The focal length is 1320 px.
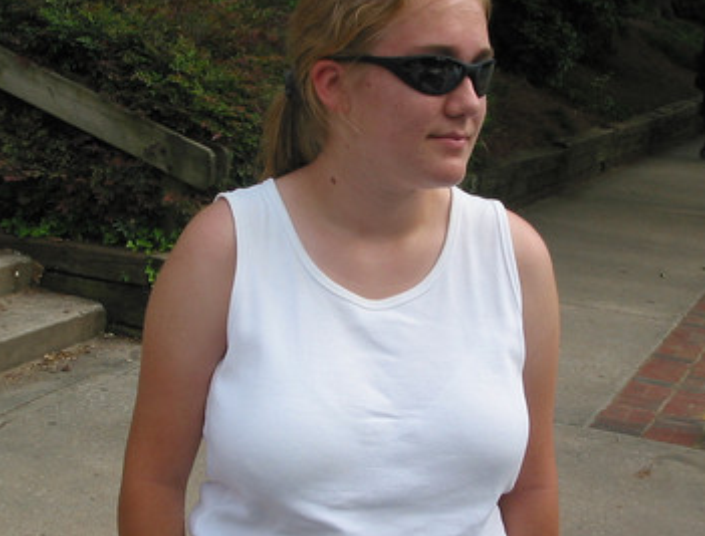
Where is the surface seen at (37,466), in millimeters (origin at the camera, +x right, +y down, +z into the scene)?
(-1166, 735, 4863)

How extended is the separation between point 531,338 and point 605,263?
746 centimetres

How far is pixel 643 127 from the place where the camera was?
1532cm

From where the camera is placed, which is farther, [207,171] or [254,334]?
[207,171]

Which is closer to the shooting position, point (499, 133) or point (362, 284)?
point (362, 284)

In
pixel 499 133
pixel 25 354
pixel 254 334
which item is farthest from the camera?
pixel 499 133

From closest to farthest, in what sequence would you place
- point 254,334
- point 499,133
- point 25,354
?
1. point 254,334
2. point 25,354
3. point 499,133

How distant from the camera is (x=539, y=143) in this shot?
485 inches

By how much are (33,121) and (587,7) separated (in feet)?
30.7

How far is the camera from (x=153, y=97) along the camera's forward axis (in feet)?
21.8

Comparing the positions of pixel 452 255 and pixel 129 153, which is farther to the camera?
pixel 129 153

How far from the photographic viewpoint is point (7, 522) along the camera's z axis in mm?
4382

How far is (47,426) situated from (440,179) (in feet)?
11.9

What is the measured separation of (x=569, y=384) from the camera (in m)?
6.52

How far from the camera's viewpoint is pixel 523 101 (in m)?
13.6

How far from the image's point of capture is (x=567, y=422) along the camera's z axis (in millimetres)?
5922

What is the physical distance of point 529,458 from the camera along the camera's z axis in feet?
6.91

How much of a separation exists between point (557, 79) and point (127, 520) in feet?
43.0

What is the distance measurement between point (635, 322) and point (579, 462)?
2.56m

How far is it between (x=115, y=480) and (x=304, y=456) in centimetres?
311

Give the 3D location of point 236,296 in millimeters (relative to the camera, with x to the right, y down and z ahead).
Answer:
(-169, 41, 1906)

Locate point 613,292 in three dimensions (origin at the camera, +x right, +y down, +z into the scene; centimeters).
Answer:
(169, 16, 854)

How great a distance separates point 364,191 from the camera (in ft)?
6.61
